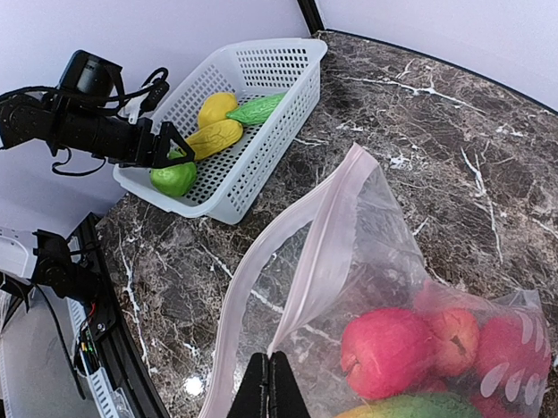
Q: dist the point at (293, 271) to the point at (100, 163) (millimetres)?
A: It comes to 483mm.
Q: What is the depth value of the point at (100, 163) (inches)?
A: Its depth is about 22.7in.
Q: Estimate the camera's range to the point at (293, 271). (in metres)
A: Somewhere near 0.372m.
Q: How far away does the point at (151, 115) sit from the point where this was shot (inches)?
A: The depth is 21.8in.
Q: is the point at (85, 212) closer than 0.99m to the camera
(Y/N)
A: Y
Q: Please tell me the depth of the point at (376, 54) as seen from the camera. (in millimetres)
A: I'd say 537mm.
